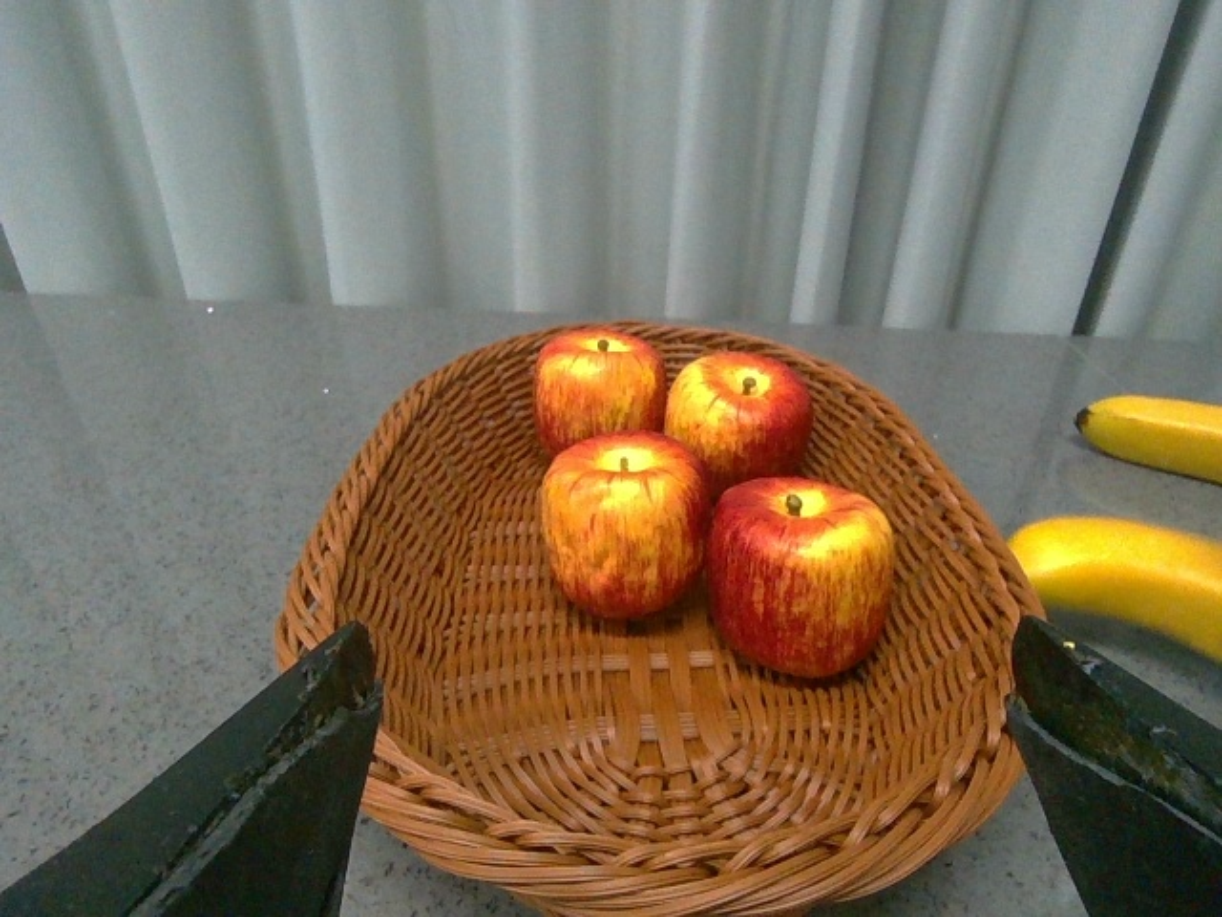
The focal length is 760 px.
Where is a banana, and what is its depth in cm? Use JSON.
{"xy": [1142, 574], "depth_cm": 28.8}
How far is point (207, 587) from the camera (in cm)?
33.7
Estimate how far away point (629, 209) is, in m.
0.644
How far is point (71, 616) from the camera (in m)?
0.319
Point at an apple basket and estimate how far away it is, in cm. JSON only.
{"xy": [579, 763], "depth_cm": 24.2}
